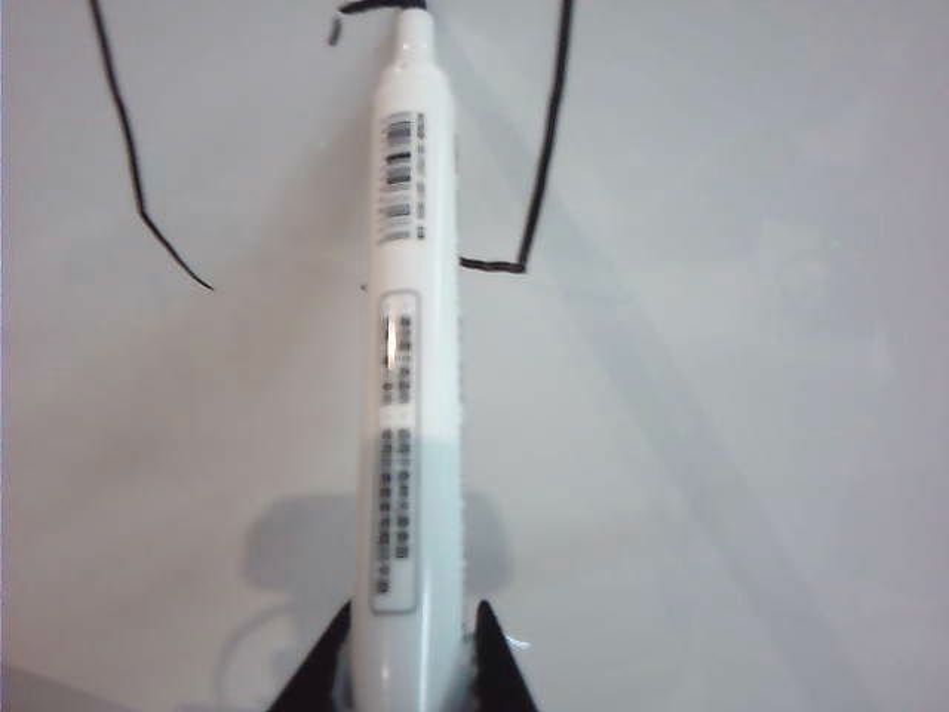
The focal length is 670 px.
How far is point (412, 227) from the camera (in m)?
0.104
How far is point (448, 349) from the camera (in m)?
0.100
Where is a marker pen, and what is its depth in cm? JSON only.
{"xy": [408, 373], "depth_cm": 9.5}
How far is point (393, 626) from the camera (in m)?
0.082
